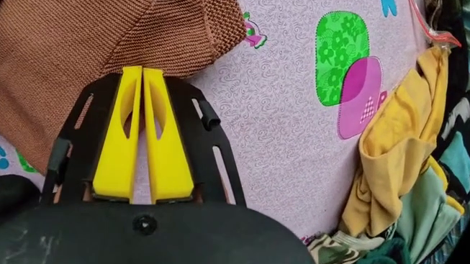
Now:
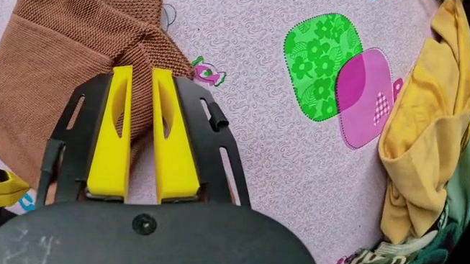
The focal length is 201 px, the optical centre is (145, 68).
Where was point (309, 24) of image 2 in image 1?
[339, 16]
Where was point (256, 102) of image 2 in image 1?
[285, 74]
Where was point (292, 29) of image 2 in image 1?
[326, 14]
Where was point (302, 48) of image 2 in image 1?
[329, 35]
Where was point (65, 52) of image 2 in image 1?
out of view
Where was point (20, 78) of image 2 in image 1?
out of view
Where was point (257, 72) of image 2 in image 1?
[292, 44]
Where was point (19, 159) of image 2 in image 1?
out of view
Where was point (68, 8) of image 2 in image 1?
out of view
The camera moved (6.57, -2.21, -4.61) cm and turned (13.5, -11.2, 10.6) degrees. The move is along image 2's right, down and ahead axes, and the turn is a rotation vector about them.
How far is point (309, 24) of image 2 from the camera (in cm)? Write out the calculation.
Same point in image 1: (339, 16)
Lens distortion: too large to triangulate
Depth ≈ 18.9 cm
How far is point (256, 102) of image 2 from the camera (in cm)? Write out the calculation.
Same point in image 1: (285, 74)
Lens distortion: too large to triangulate
Depth ≈ 19.7 cm
